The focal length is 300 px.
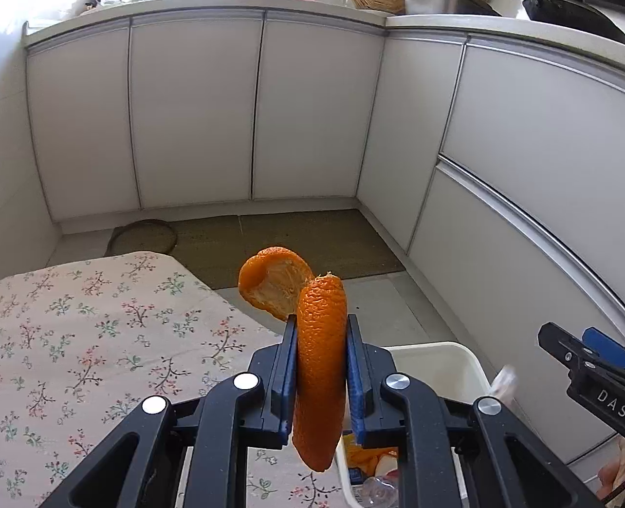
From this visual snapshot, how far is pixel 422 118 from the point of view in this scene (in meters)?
0.717

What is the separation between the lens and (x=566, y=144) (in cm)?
34.5

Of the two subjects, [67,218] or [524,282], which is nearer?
[524,282]

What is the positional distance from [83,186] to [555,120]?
128.4 cm

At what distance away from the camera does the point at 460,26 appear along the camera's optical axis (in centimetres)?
47.8

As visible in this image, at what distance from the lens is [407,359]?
0.387 meters

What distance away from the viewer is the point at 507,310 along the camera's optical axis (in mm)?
517

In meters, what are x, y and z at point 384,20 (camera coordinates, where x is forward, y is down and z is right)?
(0.737, -0.762, 0.227)

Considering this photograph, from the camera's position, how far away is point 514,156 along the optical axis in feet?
1.525

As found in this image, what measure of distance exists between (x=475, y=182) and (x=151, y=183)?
3.119 ft

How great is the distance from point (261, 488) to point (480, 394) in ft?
1.011

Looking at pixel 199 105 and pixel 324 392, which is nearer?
pixel 324 392

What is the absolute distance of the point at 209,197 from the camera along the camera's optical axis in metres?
0.987

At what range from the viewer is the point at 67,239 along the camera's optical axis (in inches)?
34.31

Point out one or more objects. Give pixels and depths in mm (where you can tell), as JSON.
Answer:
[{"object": "floral-cloth table", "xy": [57, 347]}, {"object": "countertop", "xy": [422, 21], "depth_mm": 589}]

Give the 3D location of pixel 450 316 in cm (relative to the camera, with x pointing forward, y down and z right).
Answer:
(74.0, 17.1, 37.4)

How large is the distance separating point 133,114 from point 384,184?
84.2 cm

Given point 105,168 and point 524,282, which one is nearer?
point 524,282
